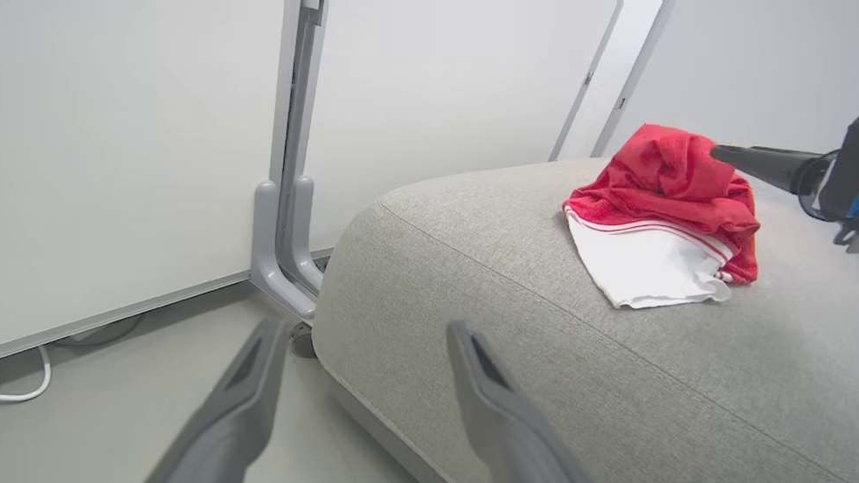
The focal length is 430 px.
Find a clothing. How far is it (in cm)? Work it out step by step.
Location: (661, 221)
Opposite edges: (611, 161), (726, 298)
Size in the image = sqrt((726 - 611)**2 + (298 - 161)**2) = 179 px
Real size ~ 17.3 cm
Depth = focal length * real size / size in the image = 430 * 17.3 / 179 = 41.6 cm
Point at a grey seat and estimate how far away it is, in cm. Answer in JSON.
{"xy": [735, 411], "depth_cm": 28.0}
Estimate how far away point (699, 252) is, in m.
0.374
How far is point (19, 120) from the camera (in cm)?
41.2
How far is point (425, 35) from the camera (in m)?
0.755
